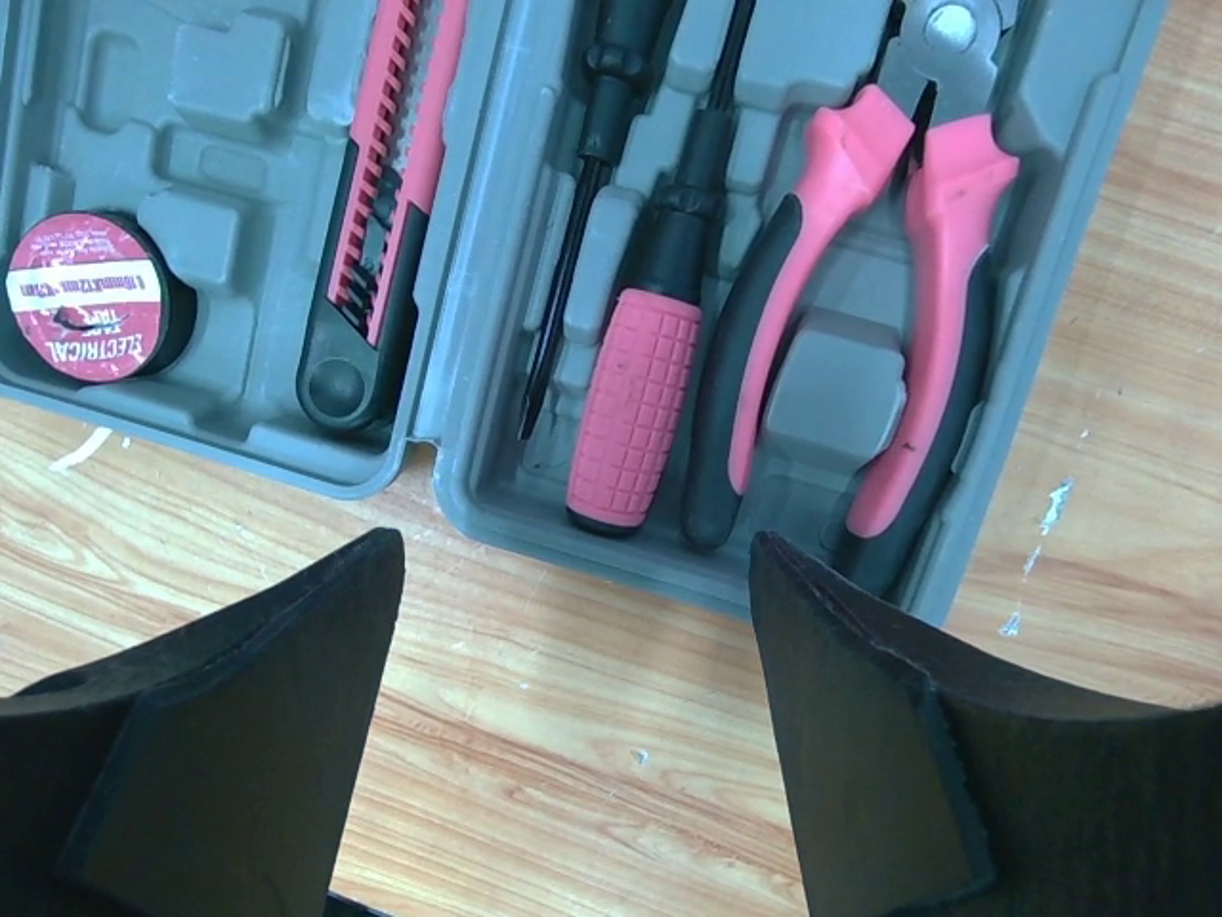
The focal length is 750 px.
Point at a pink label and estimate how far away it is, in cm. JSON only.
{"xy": [83, 285], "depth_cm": 18.6}
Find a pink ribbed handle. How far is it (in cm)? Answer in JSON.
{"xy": [634, 405], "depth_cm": 16.6}
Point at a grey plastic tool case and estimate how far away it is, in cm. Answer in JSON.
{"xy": [222, 153], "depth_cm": 18.9}
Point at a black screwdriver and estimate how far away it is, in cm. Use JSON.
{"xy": [617, 62], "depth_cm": 16.1}
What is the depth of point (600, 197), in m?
0.17
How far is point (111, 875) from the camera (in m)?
0.07
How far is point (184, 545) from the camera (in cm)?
21.4
